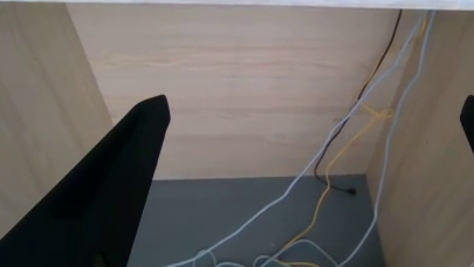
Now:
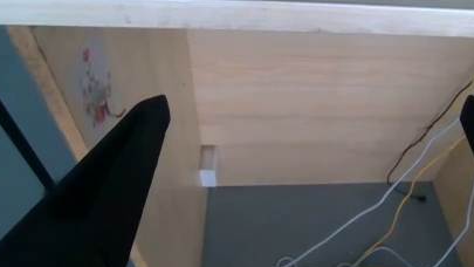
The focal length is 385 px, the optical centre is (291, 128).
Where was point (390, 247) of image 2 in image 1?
[312, 240]
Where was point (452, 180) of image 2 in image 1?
[376, 173]
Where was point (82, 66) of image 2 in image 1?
out of view
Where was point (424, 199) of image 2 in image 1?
[353, 192]
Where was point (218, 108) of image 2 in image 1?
[124, 100]
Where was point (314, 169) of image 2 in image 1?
[238, 162]
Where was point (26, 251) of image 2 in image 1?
on the gripper
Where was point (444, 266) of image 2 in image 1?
[365, 259]
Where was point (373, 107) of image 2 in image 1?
[282, 98]
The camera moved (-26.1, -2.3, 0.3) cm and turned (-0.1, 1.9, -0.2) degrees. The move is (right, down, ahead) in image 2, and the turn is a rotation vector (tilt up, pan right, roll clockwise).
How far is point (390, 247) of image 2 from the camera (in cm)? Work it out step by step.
In image 1: (312, 240)
Lens distortion: small
Corrected for the turn = (312, 240) rotated by (0.1, -1.9, 0.2) degrees = (299, 239)
Shift in x = 299 − 390 = -91 px
Pixels from centre = 299 − 291 = 8 px
Depth = (focal length × move right − pixels from centre × move ahead) / shift = (385 × (-26.1) − 8 × 0.3) / (-91) = (-10048.5 − 2.4) / (-91) = -10050.9 / (-91) = 110.4 cm
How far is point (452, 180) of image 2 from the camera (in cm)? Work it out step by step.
In image 1: (376, 173)
Lens distortion: small
Corrected for the turn = (376, 173) rotated by (0.1, -1.9, 0.2) degrees = (363, 172)
Shift in x = 363 − 452 = -89 px
Pixels from centre = 363 − 291 = 72 px
Depth = (focal length × move right − pixels from centre × move ahead) / shift = (385 × (-26.1) − 72 × 0.3) / (-89) = (-10048.5 − 21.6) / (-89) = -10070.1 / (-89) = 113.1 cm
